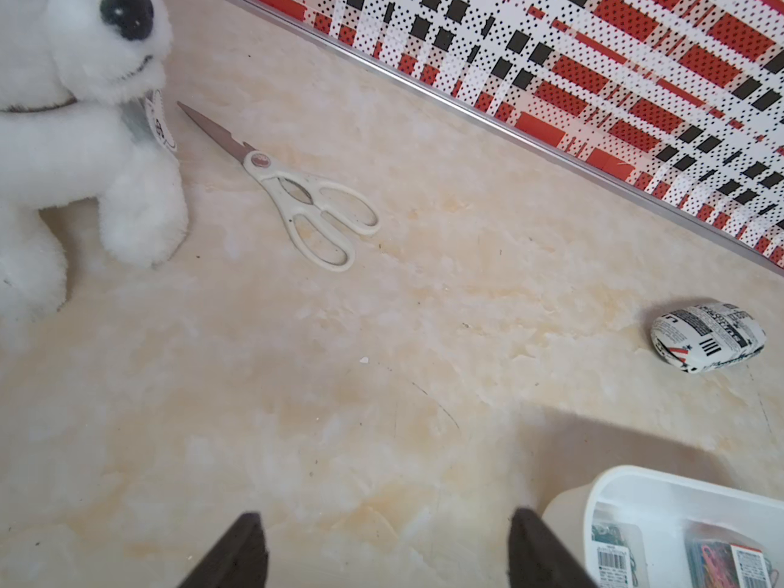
Horizontally, the plush husky is offset from the gripper to the left.
The up/down move of the end effector in its own frame that lines it up with the plush husky is 0.10m up.
In the pointing direction, the distance still to close between the jaws and the plush husky is 0.11m.
